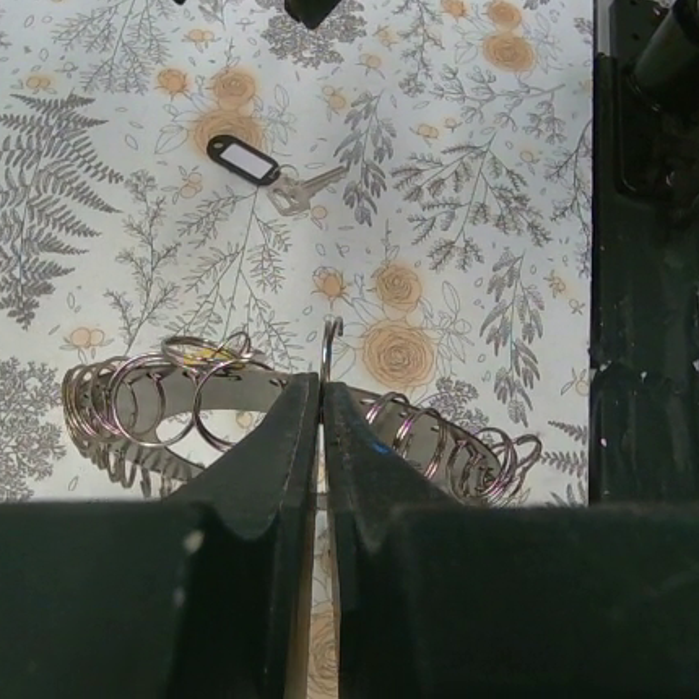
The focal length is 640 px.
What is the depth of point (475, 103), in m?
0.434
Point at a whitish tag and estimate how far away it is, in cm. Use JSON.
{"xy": [251, 161], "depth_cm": 38.3}
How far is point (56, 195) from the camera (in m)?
0.357
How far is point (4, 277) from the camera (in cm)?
33.2
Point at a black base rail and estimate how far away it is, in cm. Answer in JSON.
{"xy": [673, 325], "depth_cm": 37.6}
